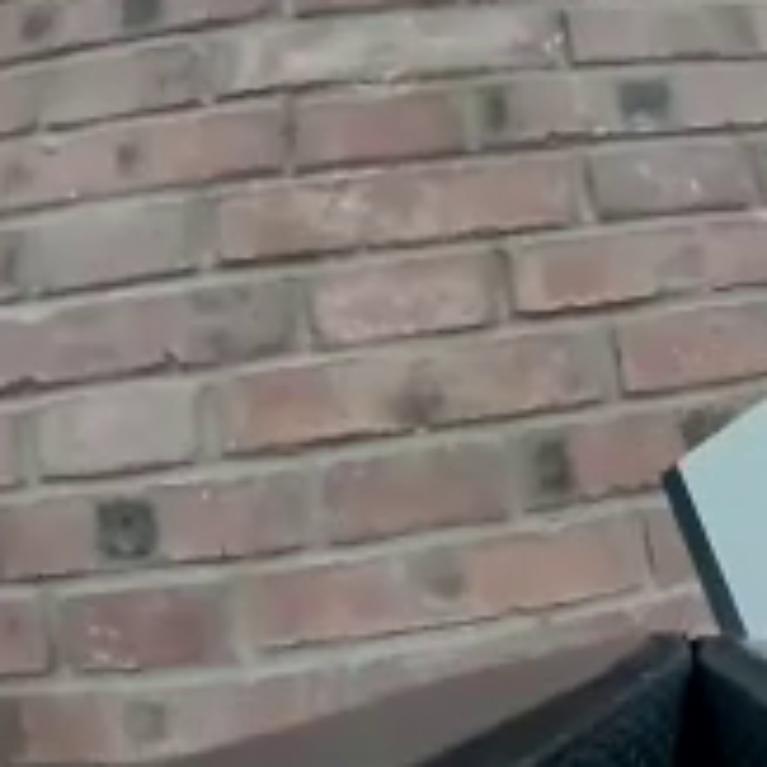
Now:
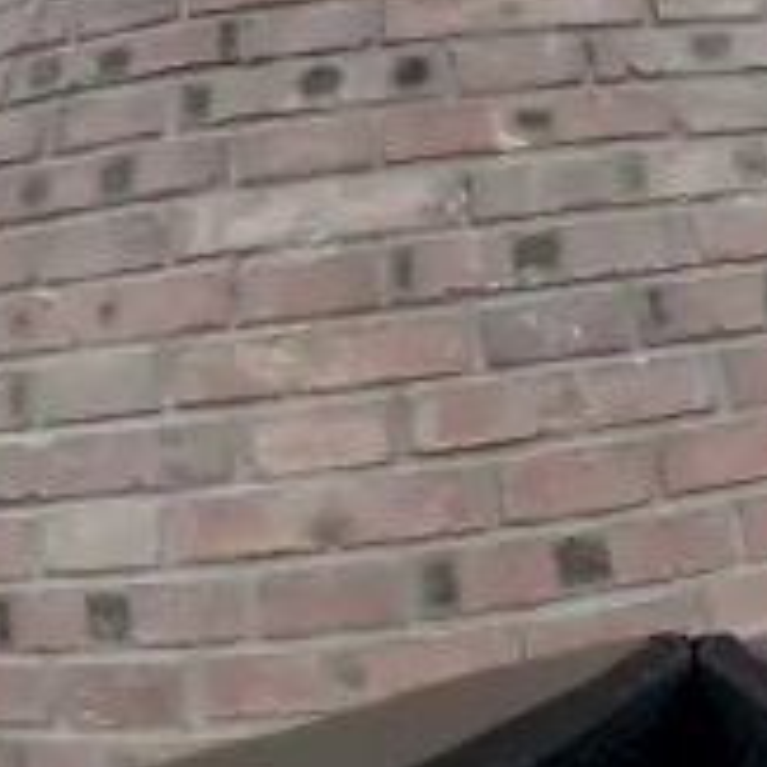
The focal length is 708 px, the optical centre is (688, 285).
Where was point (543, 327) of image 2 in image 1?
[658, 178]
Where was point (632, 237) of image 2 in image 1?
[745, 90]
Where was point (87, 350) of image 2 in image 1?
[100, 203]
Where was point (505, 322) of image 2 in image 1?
[616, 171]
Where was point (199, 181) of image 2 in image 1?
[246, 11]
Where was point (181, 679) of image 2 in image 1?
[222, 602]
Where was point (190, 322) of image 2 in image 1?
[234, 167]
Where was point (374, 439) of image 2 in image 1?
[468, 299]
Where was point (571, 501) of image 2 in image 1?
[696, 369]
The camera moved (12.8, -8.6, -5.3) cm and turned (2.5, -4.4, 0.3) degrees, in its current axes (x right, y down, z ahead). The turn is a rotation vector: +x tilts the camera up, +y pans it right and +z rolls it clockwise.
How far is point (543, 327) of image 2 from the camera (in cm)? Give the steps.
In image 1: (658, 178)
Lens distortion: small
Corrected for the turn = (658, 178) rotated by (-2.5, 4.4, -0.3) degrees = (712, 209)
Parallax in x = 712 − 543 = 169 px
Pixels from centre = 712 − 688 = 24 px
Depth = (focal length × move right − pixels from centre × move ahead) / parallax = (708 × 12.8 − 24 × (-5.3)) / 169 = (9062.4 − (-127.2)) / 169 = 9189.6 / 169 = 54.4 cm
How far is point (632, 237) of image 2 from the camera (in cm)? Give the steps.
In image 1: (745, 90)
Lens distortion: small
Corrected for the turn = (745, 90) rotated by (-2.5, 4.4, -0.3) degrees = (798, 121)
Parallax in x = 798 − 632 = 166 px
Pixels from centre = 798 − 688 = 110 px
Depth = (focal length × move right − pixels from centre × move ahead) / parallax = (708 × 12.8 − 110 × (-5.3)) / 166 = (9062.4 − (-583)) / 166 = 9645.4 / 166 = 58.1 cm
